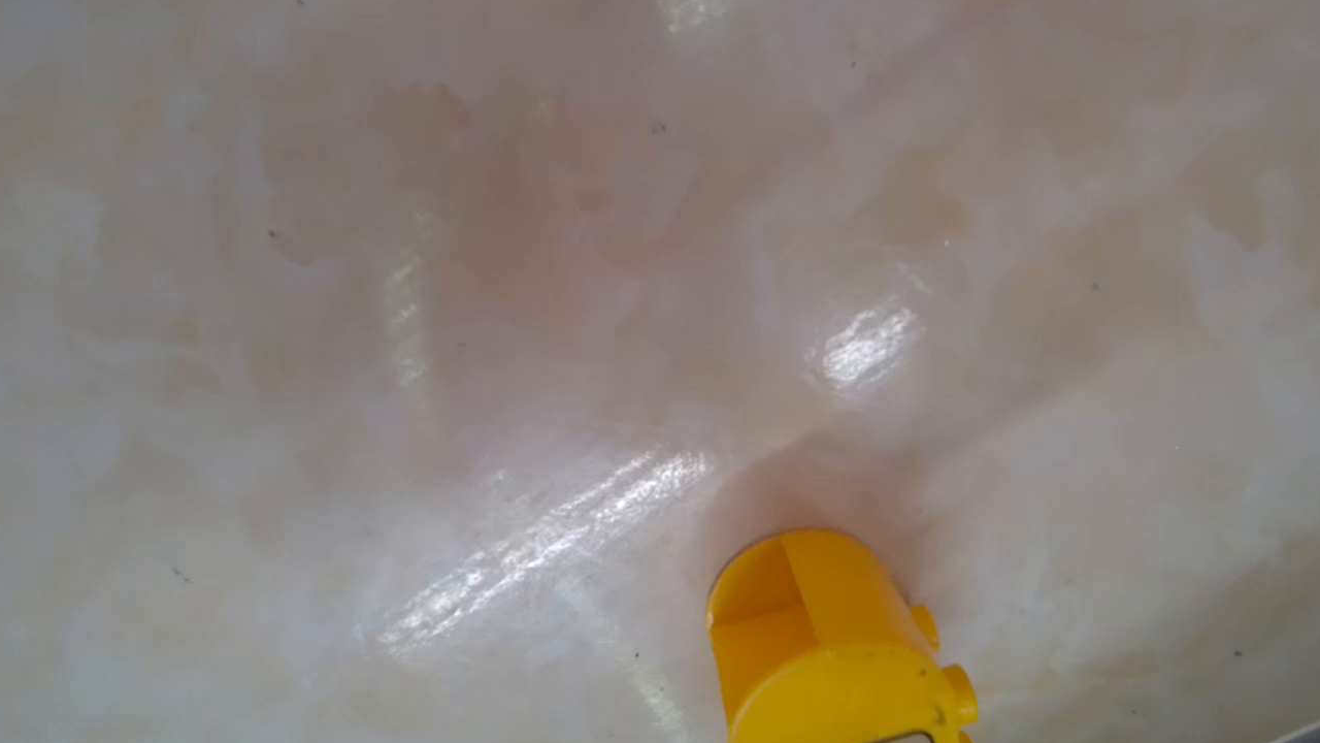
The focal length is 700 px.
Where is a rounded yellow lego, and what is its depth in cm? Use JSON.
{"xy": [836, 721], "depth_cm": 11.3}
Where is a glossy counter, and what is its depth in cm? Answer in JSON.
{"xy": [590, 507], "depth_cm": 13.0}
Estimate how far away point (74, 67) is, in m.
0.10
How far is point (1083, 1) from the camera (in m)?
0.10
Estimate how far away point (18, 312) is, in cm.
11.0
